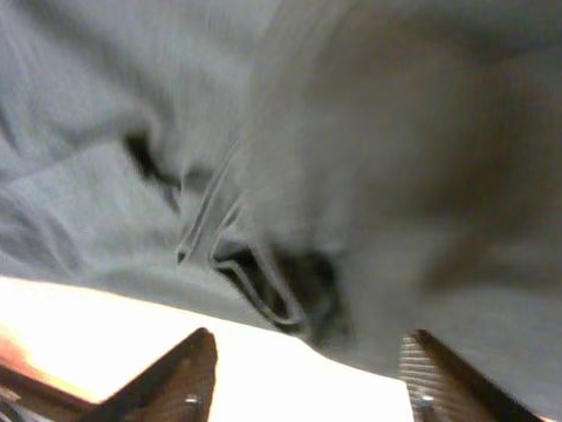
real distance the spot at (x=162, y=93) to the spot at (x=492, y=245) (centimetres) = 16
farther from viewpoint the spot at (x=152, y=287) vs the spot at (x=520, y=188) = spot at (x=152, y=287)
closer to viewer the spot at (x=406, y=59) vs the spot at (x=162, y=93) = spot at (x=406, y=59)
